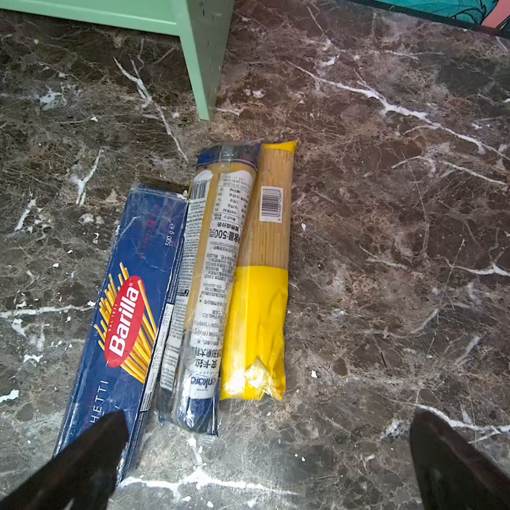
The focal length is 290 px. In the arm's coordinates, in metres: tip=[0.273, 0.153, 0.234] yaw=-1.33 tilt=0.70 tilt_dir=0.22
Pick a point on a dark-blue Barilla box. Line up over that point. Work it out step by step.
Dark-blue Barilla box: pixel (128, 310)
Where the gripper would land: (260, 368)
Error right in the image ≈ -0.130 m
Error up in the image ≈ 0.053 m
Image right, in the arm's axes = (cos(yaw), sin(yaw)) = (cos(-1.33), sin(-1.33)) = (0.238, -0.971)
Image up, in the arm's axes = (-sin(yaw), cos(yaw)) = (0.971, 0.238)
Move = error right · image right + error up · image up = -0.130 · (0.238, -0.971) + 0.053 · (0.971, 0.238) = (0.021, 0.139) m
New position = tip + move = (0.273, 0.153) + (0.021, 0.139) = (0.294, 0.292) m
Distance to move = √(0.021² + 0.139²) = 0.141 m
Already lined up (within 0.02 m)? 0.141 ≥ 0.02, so no
